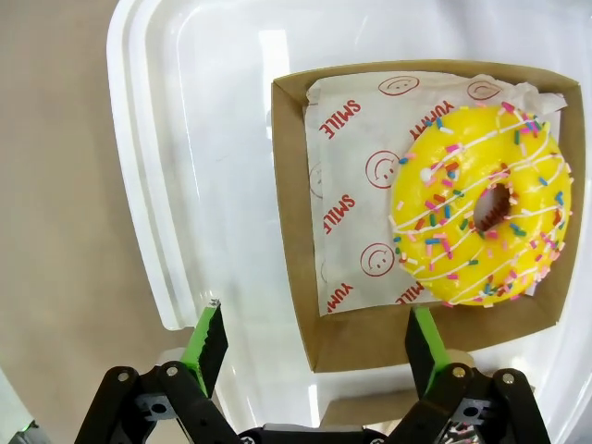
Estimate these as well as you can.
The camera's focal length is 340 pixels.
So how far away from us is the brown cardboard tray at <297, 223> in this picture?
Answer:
about 145mm
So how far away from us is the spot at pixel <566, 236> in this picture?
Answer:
about 136mm
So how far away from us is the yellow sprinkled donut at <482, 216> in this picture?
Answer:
about 153mm
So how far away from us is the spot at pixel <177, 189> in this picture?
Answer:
about 148mm
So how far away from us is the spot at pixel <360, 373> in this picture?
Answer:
about 191mm
